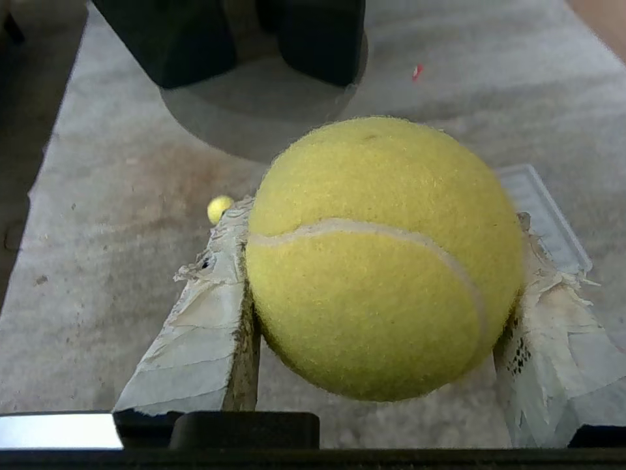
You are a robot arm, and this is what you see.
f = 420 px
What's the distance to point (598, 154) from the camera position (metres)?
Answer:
0.898 m
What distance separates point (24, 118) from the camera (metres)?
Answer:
1.224 m
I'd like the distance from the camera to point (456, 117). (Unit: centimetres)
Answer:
101.2 cm
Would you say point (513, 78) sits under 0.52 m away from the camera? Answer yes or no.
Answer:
No
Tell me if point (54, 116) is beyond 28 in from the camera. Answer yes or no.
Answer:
Yes
